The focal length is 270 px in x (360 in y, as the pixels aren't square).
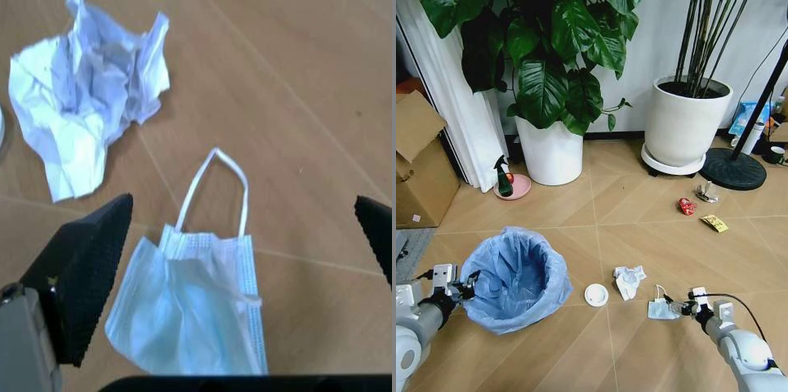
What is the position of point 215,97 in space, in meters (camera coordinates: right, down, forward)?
(0.021, -0.079, 0.283)

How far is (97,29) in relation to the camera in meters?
0.242

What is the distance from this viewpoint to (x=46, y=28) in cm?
35.6

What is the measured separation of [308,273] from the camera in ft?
0.687

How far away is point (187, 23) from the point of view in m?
0.329

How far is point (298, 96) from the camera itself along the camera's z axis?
27.1 cm

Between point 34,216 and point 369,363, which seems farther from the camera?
point 34,216

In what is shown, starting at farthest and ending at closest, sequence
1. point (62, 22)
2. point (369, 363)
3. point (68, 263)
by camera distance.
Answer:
point (62, 22), point (369, 363), point (68, 263)

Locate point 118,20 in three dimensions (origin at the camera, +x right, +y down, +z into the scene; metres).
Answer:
(-0.098, -0.168, 0.344)

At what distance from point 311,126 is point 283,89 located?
0.147 feet

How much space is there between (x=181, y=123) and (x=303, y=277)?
0.162m

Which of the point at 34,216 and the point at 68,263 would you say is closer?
the point at 68,263

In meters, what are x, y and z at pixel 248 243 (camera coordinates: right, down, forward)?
(0.043, 0.029, 0.213)

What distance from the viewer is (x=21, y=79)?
227mm

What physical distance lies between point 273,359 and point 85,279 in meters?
0.160

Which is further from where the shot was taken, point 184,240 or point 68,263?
point 184,240

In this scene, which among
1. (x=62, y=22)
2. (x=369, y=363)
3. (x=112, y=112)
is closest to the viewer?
(x=369, y=363)

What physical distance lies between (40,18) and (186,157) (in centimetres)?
26.7

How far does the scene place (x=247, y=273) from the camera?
20.6 centimetres

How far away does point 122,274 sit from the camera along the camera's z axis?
0.734 feet

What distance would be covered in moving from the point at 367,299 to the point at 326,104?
14.8cm

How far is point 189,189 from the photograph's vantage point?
9.32 inches

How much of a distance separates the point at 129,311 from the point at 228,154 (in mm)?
136
